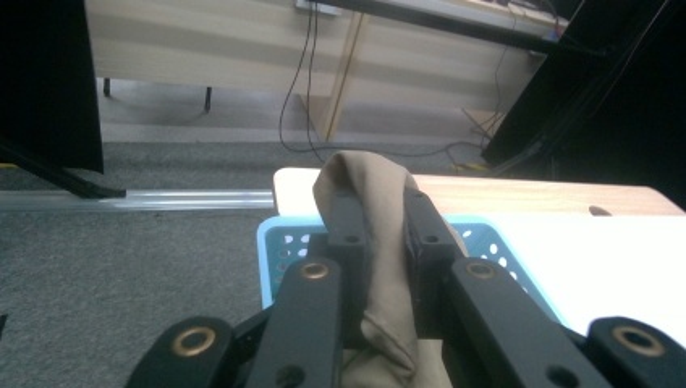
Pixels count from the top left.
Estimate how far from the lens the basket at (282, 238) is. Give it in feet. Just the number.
0.8
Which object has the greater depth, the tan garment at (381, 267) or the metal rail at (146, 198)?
metal rail
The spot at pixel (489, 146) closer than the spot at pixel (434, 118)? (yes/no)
Yes.
